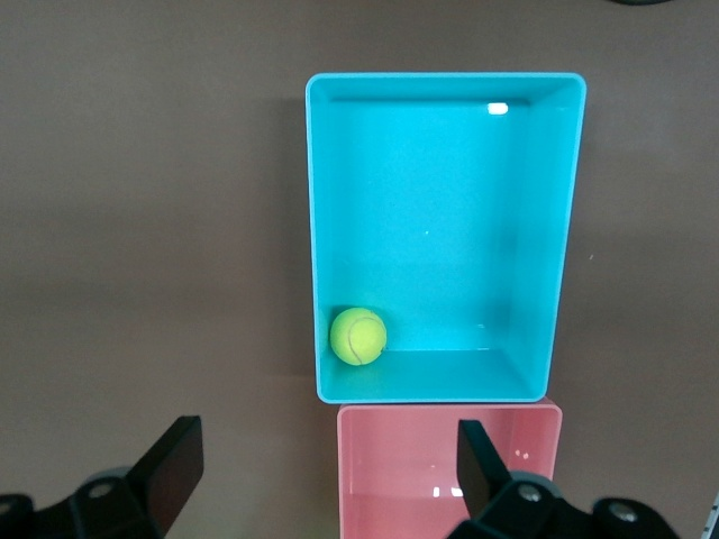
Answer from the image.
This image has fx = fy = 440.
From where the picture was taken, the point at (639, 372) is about 0.560 meters away.
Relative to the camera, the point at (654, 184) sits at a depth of 0.488 meters.
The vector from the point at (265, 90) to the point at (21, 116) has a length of 0.266 meters.
